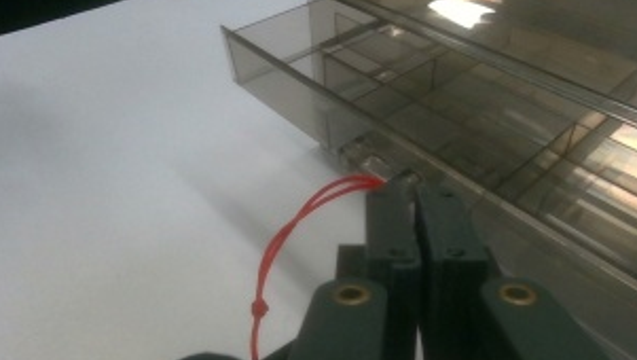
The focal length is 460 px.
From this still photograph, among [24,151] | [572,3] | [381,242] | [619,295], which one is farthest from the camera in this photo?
[24,151]

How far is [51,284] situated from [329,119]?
0.170m

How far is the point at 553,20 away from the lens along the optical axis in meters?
0.231

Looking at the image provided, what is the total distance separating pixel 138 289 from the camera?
0.238 meters

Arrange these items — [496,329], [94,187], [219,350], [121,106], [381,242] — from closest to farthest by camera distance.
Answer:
[496,329] < [381,242] < [219,350] < [94,187] < [121,106]

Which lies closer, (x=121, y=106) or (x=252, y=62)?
(x=252, y=62)

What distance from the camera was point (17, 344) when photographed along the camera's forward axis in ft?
0.726

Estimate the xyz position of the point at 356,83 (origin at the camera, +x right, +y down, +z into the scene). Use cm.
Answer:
(2.1, -5.1, 24.4)

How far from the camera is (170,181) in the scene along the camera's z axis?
0.298 metres

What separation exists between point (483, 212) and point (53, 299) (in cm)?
21.3

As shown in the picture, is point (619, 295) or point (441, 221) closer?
point (441, 221)

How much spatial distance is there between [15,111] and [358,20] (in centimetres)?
28.5

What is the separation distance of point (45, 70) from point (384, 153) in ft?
1.203

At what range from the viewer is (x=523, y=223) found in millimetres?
124

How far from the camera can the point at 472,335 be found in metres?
0.073

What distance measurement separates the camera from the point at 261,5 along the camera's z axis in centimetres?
49.7

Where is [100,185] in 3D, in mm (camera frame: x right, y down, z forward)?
(-133, 3, 300)

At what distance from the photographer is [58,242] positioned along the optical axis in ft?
0.873

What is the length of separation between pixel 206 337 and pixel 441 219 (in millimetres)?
163

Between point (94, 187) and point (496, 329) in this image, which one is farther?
point (94, 187)

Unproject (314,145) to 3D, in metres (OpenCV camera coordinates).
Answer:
(-0.002, -0.024, 0.315)

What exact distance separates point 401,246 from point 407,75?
0.164 meters

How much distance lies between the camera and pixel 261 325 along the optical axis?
0.712ft
